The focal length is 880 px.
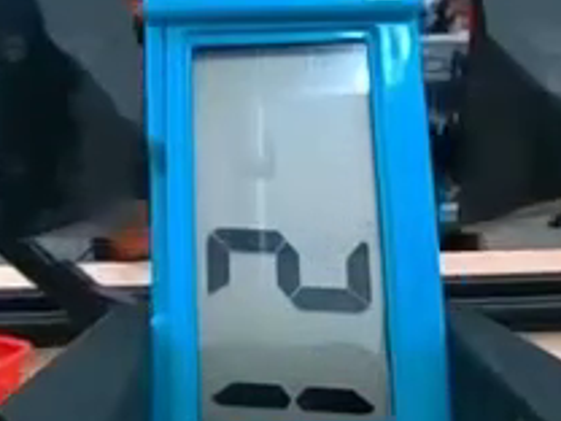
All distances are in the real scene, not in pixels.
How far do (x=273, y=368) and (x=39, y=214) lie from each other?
0.287ft

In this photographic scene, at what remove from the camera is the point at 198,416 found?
9.8cm

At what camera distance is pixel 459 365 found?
9.3 cm

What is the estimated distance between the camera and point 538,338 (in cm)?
63.3

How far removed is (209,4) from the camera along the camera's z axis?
0.106 m

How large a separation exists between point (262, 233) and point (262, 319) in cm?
1.0

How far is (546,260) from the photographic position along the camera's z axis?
30.03 inches

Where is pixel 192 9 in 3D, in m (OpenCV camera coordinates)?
(-0.011, -0.025, 0.106)

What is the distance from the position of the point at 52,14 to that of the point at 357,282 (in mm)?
96

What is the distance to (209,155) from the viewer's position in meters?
0.105

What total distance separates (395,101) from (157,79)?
2.9cm

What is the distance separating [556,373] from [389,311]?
0.021 m

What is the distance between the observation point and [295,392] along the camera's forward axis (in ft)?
0.327

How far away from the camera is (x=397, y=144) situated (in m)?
0.105

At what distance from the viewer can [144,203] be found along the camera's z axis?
11.8 cm

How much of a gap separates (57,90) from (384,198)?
0.274 feet

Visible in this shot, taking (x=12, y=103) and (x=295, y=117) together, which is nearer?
(x=295, y=117)

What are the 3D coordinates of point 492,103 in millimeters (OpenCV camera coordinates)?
(40, -20, 171)

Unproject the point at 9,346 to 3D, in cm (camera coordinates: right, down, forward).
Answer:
(-15.2, 7.6, 47.9)
